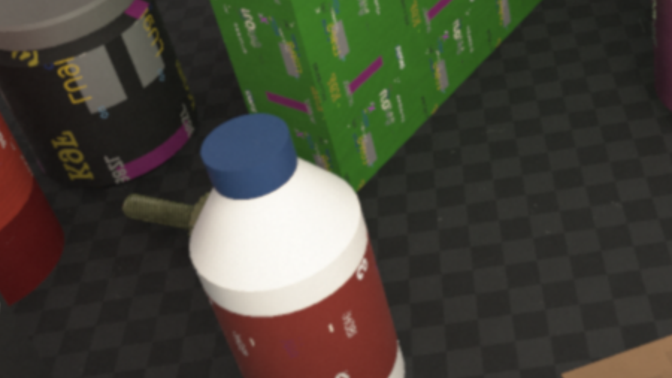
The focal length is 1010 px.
Which is the more faraway one, the spot at (139, 73) or the bottle at pixel (294, 286)?
I'd go with the spot at (139, 73).

When you look at this photo, can you tell me which of the two, the spot at (47, 186) or the spot at (309, 293), is positioned farther away from the camera that took it?
The spot at (47, 186) is the more distant one.

For this image, determine the depth of the jar at pixel (84, 64). Roughly is fine.
Roughly 51 centimetres.

Compute the norm of the vector from the spot at (139, 73) to the jar at pixel (84, 64). Roughly is fine.
roughly 3 centimetres

So is the spot at (30, 320) further from the camera than 100 centimetres, would you say? True or false?
false

